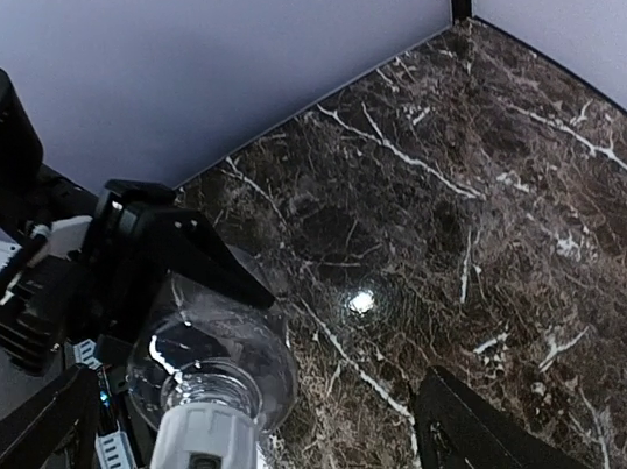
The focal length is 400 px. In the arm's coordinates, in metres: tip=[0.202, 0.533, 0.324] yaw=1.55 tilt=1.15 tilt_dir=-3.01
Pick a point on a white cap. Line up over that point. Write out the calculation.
White cap: at (202, 434)
Going straight down, the gripper lands at: (363, 436)
Error right in the picture ≈ -0.020 m
Error up in the picture ≈ -0.010 m
Picture right, in the arm's axes = (cos(yaw), sin(yaw)) = (cos(1.55), sin(1.55)) = (0.021, 1.000)
Picture up, in the arm's axes = (-sin(yaw), cos(yaw)) = (-1.000, 0.021)
Move = error right · picture right + error up · picture up = -0.020 · (0.021, 1.000) + (-0.010) · (-1.000, 0.021) = (0.010, -0.020) m
Target = tip + move = (0.202, 0.533) + (0.010, -0.020) = (0.212, 0.513) m
Distance to move = √(0.010² + (-0.020)²) = 0.022 m
Lined up already (within 0.02 m)? 0.022 ≥ 0.02, so no
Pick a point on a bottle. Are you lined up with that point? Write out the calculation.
Bottle: at (212, 364)
Going straight down, the gripper lands at: (363, 436)
Error right in the picture ≈ -0.028 m
Error up in the picture ≈ 0.017 m
Picture right, in the arm's axes = (cos(yaw), sin(yaw)) = (cos(1.55), sin(1.55)) = (0.021, 1.000)
Picture up, in the arm's axes = (-sin(yaw), cos(yaw)) = (-1.000, 0.021)
Move = error right · picture right + error up · picture up = -0.028 · (0.021, 1.000) + 0.017 · (-1.000, 0.021) = (-0.018, -0.028) m
Target = tip + move = (0.202, 0.533) + (-0.018, -0.028) = (0.184, 0.505) m
Distance to move = √((-0.018)² + (-0.028)²) = 0.033 m
Lined up (within 0.02 m)? 0.033 ≥ 0.02, so no
